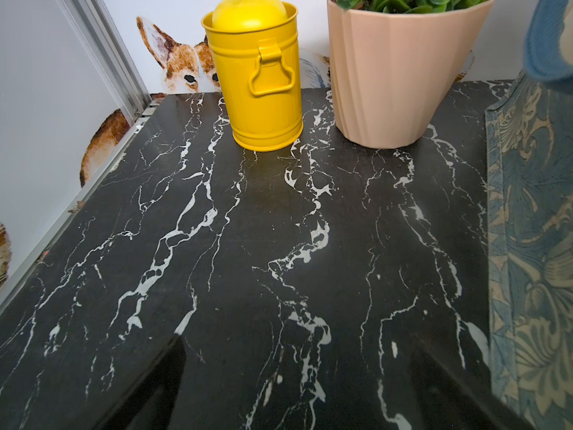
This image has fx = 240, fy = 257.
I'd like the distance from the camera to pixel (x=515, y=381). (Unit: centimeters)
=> 13.0 cm
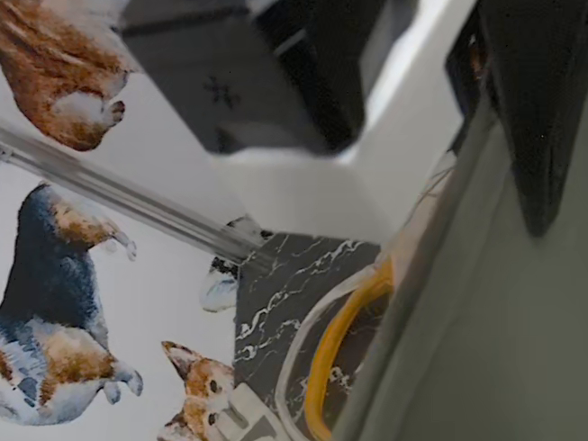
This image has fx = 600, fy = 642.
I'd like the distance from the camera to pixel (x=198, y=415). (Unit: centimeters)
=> 80.8 cm
